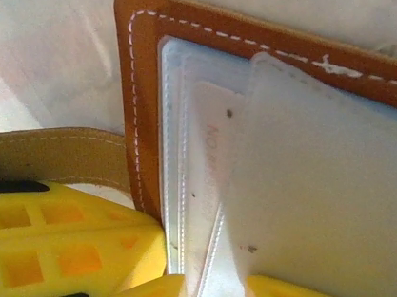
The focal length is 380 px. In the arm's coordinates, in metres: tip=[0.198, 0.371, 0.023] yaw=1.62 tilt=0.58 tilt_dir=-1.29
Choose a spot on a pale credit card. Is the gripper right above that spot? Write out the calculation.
Pale credit card: at (208, 161)
Where the gripper would land: (228, 277)
Error right in the image ≈ -0.005 m
Error up in the image ≈ 0.034 m
Image right, in the arm's axes = (cos(yaw), sin(yaw)) = (cos(1.62), sin(1.62)) = (-0.049, 0.999)
Image up, in the arm's axes = (-sin(yaw), cos(yaw)) = (-0.999, -0.049)
Move = error right × image right + error up × image up = -0.005 × (-0.049, 0.999) + 0.034 × (-0.999, -0.049) = (-0.034, -0.007) m
Goal = tip + move = (0.198, 0.371) + (-0.034, -0.007) = (0.164, 0.364) m
Distance to move = √((-0.034)² + (-0.007)²) = 0.035 m
Lined up (within 0.02 m)? 0.035 ≥ 0.02, so no
